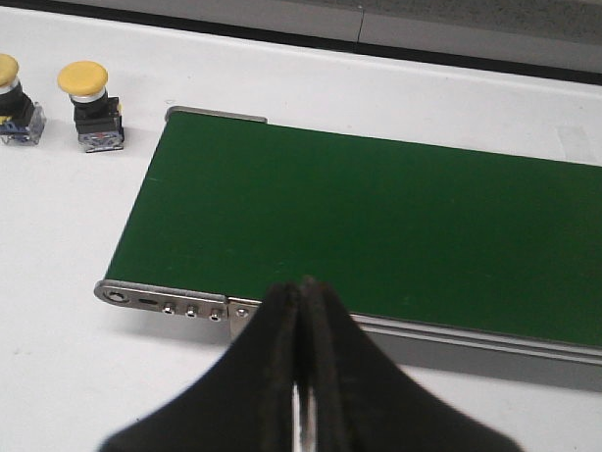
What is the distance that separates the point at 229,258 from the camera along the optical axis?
0.309m

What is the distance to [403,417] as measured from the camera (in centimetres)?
6.1

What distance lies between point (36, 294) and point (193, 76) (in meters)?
0.265

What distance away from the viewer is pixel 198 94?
48.6cm

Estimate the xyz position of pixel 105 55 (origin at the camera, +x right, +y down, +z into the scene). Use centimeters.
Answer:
(-20.9, -18.2, 50.9)

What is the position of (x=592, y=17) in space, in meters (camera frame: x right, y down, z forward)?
(0.287, -0.206, 0.469)

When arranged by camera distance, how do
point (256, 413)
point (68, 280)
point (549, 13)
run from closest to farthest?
point (256, 413) < point (68, 280) < point (549, 13)

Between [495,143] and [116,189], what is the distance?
364mm

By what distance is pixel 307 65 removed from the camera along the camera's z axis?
526 mm

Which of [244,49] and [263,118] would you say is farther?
[244,49]

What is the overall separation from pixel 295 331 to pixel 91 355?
0.292 m

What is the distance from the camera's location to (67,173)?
0.420 metres

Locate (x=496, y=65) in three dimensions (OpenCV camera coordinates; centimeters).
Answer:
(22.2, -18.3, 54.3)

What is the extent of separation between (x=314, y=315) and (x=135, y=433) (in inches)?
1.56

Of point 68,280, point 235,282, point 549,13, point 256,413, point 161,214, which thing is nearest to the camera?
point 256,413

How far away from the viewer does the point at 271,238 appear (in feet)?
1.048

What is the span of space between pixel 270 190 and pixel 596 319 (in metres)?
0.224

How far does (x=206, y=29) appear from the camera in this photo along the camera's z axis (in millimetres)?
543

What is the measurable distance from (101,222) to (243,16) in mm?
283

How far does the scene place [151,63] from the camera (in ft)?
1.664

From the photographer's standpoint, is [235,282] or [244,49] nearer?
[235,282]

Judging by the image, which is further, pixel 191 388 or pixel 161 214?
pixel 161 214

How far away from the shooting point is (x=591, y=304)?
0.310m
